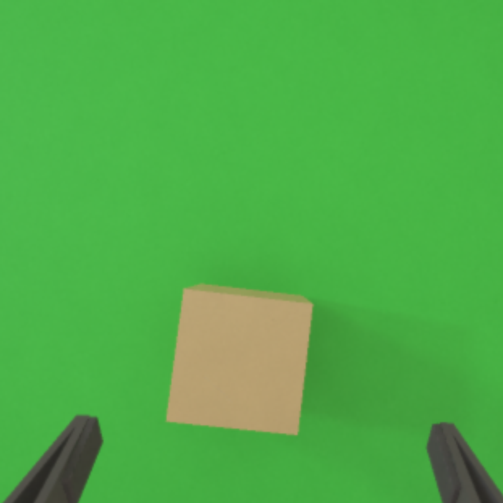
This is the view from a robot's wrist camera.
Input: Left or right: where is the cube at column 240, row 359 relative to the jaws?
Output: Should be left.
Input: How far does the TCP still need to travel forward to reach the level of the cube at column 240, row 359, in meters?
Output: 0.042 meters more.
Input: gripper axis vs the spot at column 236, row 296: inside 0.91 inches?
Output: yes
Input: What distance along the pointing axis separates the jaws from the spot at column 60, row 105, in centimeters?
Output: 13.0 centimeters ahead.
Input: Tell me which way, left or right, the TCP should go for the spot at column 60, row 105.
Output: Left, as far as I can tell.
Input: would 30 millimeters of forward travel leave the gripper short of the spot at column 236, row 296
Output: yes
